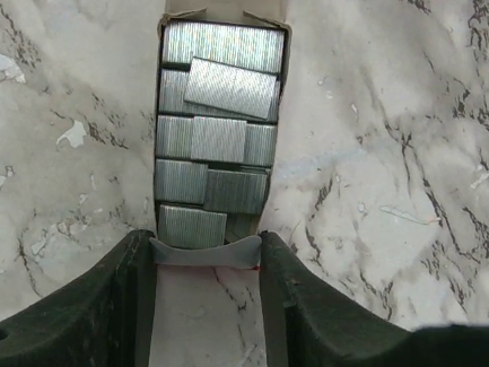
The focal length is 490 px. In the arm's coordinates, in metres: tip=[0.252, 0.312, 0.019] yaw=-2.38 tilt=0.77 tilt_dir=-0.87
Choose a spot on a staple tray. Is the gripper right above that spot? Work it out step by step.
Staple tray: pixel (217, 120)
Where the gripper would land: (207, 241)
Offset right in the image ~ 0.003 m
Offset up in the image ~ 0.037 m
Image right, in the arm's axes = (cos(yaw), sin(yaw)) = (cos(-2.38), sin(-2.38)) = (-0.724, -0.690)
Image up, in the arm's axes = (-sin(yaw), cos(yaw)) = (0.690, -0.724)
Move = offset right * image right + offset up * image up = 0.003 * (-0.724, -0.690) + 0.037 * (0.690, -0.724) = (0.023, -0.029) m
New position = tip + move = (0.252, 0.312) + (0.023, -0.029) = (0.275, 0.283) m
Distance to move = sqrt(0.023**2 + (-0.029)**2) = 0.037 m
Lined up (within 0.02 m)? 0.037 >= 0.02, so no
